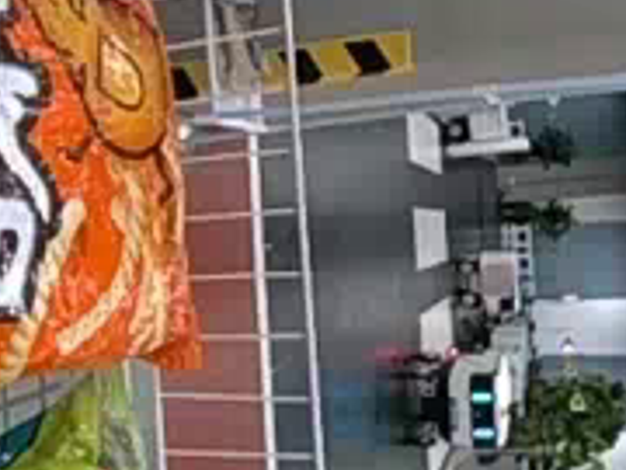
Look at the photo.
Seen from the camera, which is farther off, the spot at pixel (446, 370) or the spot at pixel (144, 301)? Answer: spot at pixel (446, 370)
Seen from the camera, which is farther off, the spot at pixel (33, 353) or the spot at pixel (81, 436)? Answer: spot at pixel (81, 436)
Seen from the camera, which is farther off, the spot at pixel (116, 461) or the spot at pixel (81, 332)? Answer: spot at pixel (116, 461)
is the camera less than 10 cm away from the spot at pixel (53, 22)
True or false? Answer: False.
